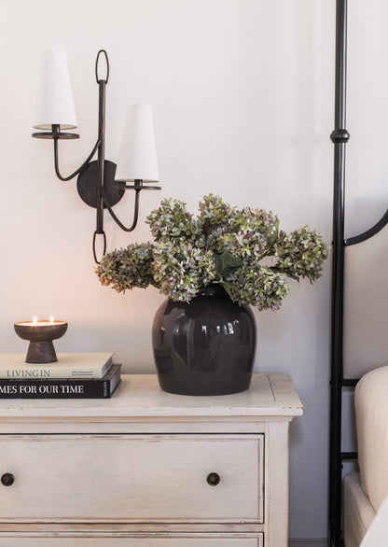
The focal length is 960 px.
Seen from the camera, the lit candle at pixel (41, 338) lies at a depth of 2.23 metres.
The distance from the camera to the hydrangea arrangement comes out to 2.13 metres.
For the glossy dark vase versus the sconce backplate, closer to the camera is the glossy dark vase.
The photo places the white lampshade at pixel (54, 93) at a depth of 2.30 metres.
